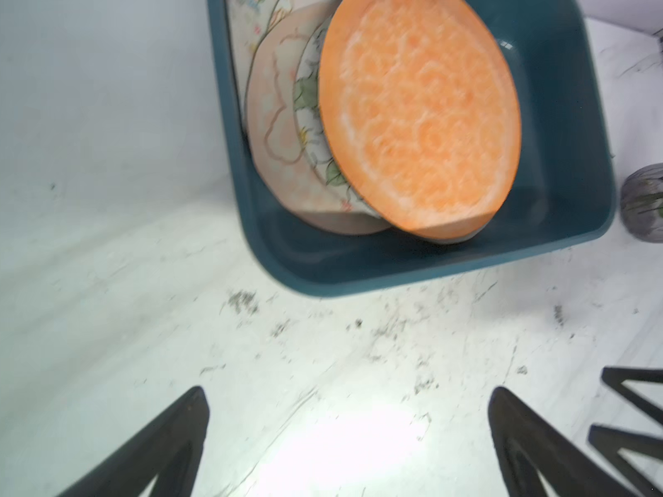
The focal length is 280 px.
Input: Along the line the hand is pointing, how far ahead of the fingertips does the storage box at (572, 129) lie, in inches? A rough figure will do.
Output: 10 in.
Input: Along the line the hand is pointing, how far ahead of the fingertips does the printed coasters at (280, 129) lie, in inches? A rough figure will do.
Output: 7 in.
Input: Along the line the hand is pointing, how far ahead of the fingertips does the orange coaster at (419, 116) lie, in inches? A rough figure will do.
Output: 8 in.
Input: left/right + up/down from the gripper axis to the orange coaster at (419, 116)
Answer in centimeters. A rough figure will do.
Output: 6 cm right, 7 cm up.
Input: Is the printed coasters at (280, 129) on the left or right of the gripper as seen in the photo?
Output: Left.
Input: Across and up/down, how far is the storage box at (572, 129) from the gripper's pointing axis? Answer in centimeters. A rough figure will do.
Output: 24 cm right, 6 cm up.
